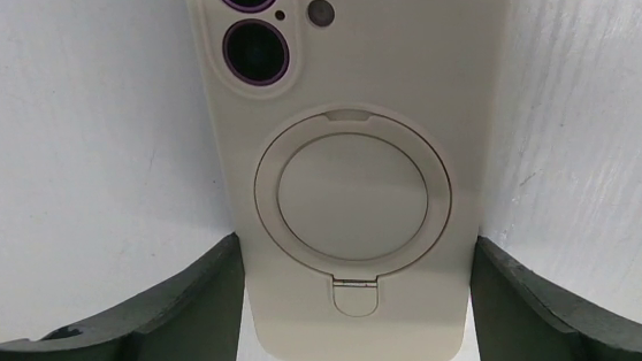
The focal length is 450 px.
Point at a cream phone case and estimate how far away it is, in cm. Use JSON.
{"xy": [353, 158], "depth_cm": 11.6}
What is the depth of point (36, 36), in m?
0.121
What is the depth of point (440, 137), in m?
0.113
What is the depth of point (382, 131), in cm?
11.2
